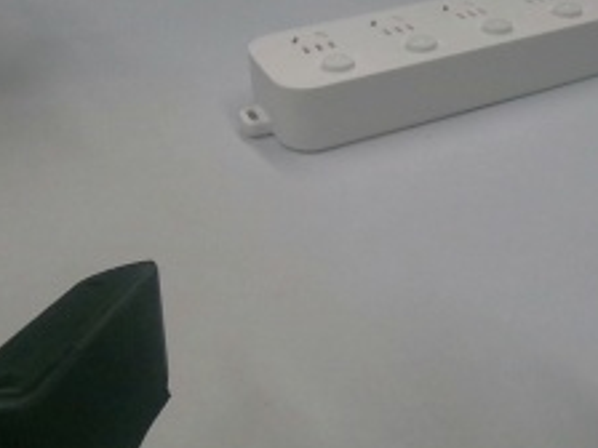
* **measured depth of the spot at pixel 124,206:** 242 mm
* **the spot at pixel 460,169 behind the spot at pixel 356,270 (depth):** 43 mm
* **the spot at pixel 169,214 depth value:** 235 mm
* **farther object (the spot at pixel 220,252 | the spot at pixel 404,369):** the spot at pixel 220,252
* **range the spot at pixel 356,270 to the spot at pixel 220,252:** 51 mm
